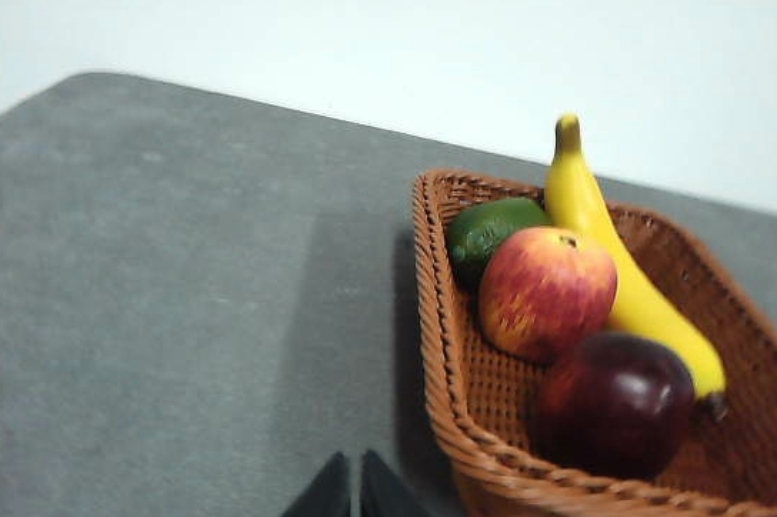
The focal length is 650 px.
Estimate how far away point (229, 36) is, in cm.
65.9
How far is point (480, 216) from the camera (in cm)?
39.7
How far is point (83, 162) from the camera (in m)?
0.476
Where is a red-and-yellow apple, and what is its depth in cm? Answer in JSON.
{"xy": [550, 279], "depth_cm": 32.7}
